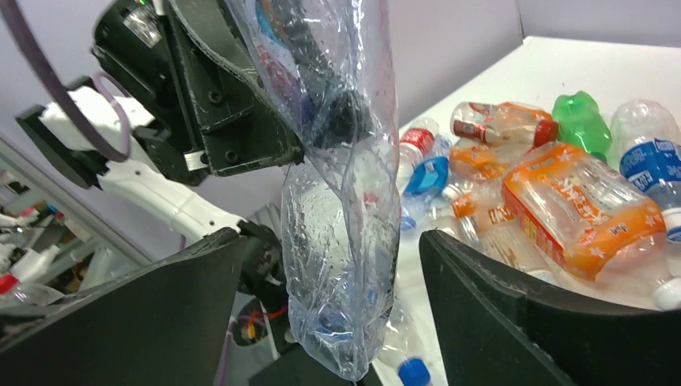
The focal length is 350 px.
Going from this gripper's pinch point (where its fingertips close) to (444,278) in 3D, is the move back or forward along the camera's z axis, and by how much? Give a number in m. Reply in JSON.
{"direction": "back", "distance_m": 0.029}

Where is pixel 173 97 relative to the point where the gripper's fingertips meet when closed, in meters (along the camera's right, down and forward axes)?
(-0.119, -0.088, 0.108)

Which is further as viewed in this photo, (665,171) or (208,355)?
(665,171)

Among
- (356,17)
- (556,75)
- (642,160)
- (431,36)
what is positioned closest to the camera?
(356,17)

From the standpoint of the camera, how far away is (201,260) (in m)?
0.11

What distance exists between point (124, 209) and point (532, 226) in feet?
2.38

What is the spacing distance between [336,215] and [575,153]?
41.1cm

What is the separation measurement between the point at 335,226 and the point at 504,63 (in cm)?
84.6

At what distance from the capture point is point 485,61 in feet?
2.81

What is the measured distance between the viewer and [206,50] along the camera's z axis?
15.5 centimetres

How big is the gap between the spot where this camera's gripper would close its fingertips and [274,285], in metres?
0.40

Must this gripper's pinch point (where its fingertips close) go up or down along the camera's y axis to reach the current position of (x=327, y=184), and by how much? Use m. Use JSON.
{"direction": "up", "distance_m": 0.021}

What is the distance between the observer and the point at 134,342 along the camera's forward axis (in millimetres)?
71

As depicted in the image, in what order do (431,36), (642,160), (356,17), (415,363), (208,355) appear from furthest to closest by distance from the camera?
1. (431,36)
2. (642,160)
3. (415,363)
4. (208,355)
5. (356,17)

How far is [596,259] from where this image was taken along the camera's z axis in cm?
33.4

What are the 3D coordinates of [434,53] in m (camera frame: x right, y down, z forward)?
(0.221, -0.320, 0.800)

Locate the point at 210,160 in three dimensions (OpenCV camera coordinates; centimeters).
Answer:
(-6.3, -1.6, 17.3)

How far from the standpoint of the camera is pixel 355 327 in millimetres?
116

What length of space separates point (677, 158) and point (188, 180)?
50.8 cm

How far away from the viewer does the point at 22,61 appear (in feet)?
1.73

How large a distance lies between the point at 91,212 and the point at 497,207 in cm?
73.5

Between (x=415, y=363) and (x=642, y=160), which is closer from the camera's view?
(x=415, y=363)

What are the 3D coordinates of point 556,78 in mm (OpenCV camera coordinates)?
(423, -221, 669)

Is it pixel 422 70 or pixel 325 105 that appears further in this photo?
pixel 422 70

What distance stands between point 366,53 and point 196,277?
0.08m

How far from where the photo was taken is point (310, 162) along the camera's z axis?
0.377 feet

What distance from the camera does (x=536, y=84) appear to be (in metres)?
0.69
